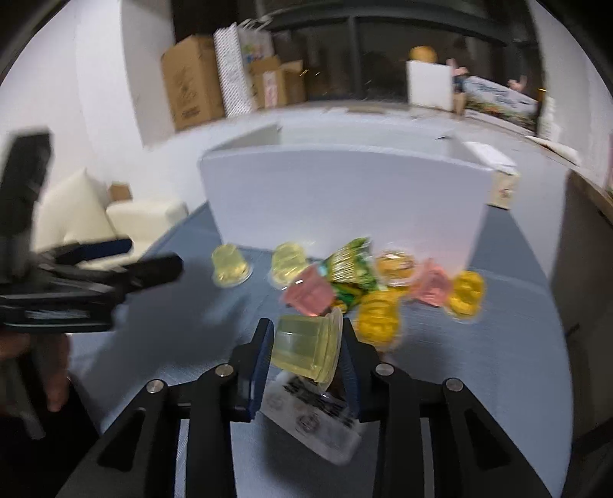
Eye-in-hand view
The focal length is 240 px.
What's the depth to the green snack packet at [350, 268]?
(a) 9.5 cm
(b) 19.1 cm
(c) 38.3 cm
b
Please compare the white packet at [314, 413] and the pale yellow jelly cup at [306, 344] and say which is nearer to the camera.
(a) the white packet
(b) the pale yellow jelly cup
b
The pale yellow jelly cup at [306, 344] and the point at [256, 253]: distance?
(a) 17.7 cm
(b) 12.4 cm
a
Out of the point at [381, 239] and the point at [424, 166], which is closer in?
(a) the point at [381, 239]
(b) the point at [424, 166]
b
Would you say the point at [256, 253] or the pink jelly cup at [310, 293] is farther from the camera?
(a) the point at [256, 253]
(b) the pink jelly cup at [310, 293]
a
